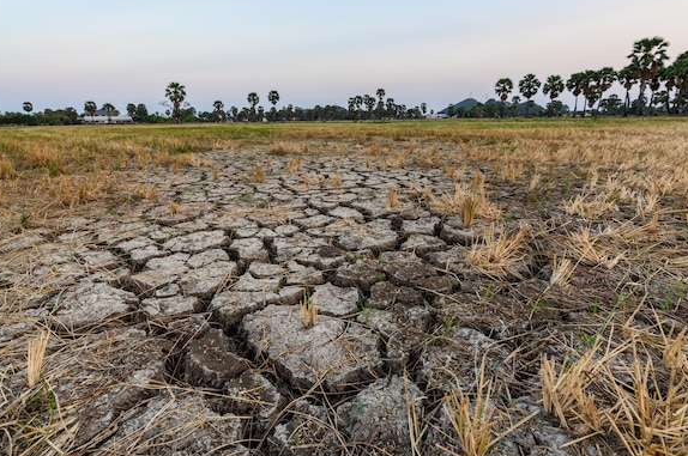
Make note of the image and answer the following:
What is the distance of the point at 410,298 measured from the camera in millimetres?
1821

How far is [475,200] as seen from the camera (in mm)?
2995

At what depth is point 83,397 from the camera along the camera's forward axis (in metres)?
1.18

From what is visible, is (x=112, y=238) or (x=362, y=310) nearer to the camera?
(x=362, y=310)

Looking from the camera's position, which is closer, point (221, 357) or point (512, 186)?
point (221, 357)

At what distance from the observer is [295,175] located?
5468mm

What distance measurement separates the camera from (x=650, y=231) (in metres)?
2.49

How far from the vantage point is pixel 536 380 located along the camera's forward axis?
124 centimetres

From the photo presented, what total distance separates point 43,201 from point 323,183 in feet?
9.92

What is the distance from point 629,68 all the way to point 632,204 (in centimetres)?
6102

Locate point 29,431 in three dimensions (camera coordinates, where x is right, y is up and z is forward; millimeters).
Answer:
(-926, -600, 1048)

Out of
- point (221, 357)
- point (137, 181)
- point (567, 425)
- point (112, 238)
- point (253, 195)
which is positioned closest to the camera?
point (567, 425)

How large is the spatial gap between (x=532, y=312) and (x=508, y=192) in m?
2.78

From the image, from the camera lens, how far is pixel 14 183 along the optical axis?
444 centimetres

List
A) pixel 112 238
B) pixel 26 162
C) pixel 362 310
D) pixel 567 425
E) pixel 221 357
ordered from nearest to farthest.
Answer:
pixel 567 425
pixel 221 357
pixel 362 310
pixel 112 238
pixel 26 162

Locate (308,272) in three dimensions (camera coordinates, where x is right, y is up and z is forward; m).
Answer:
(-0.21, -0.26, 2.15)

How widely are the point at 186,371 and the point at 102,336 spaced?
46 cm

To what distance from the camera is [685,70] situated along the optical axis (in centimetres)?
4983

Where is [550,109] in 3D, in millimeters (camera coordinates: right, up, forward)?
(40961, 23482, 73731)

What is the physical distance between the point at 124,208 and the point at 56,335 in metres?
2.31

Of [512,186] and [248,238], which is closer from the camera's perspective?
[248,238]

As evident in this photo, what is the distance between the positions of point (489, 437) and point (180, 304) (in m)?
1.46

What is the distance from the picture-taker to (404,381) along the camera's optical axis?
4.17ft
